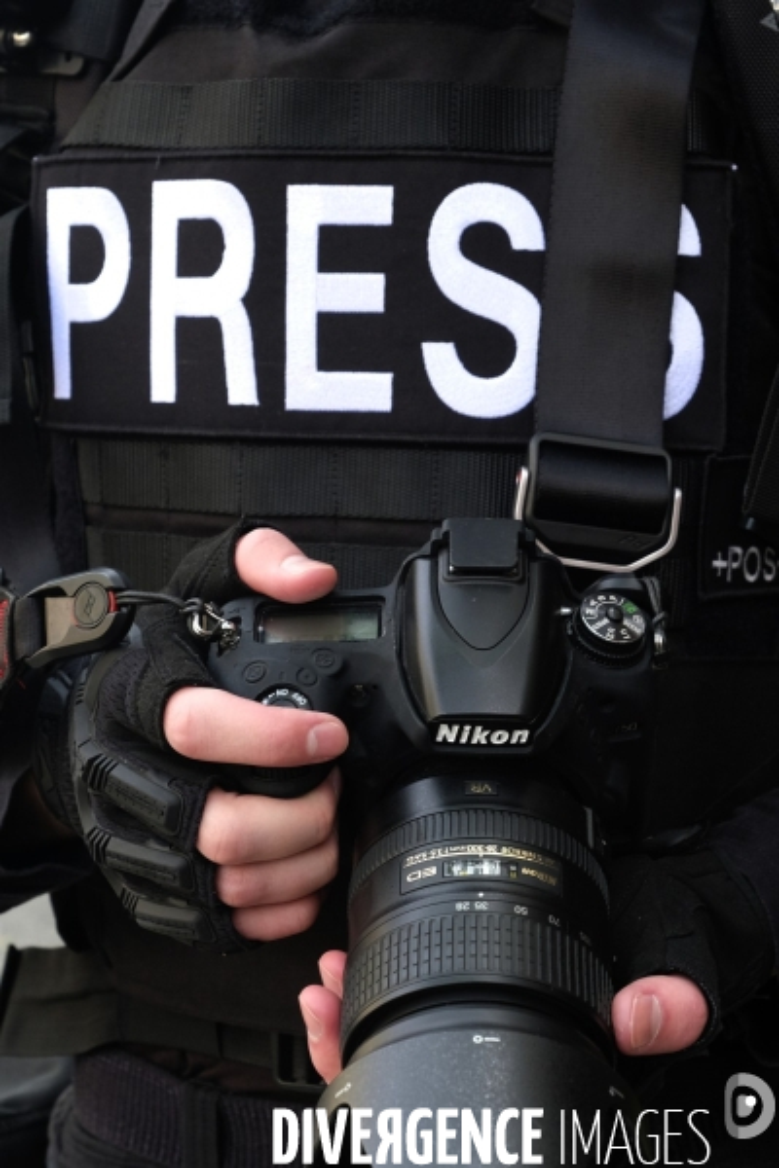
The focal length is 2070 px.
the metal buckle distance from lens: 694 mm
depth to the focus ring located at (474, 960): 569 mm
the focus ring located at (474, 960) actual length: 69 mm
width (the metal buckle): 57 mm
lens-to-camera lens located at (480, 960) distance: 569 mm
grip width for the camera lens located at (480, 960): 73 mm
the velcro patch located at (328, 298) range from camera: 712 mm
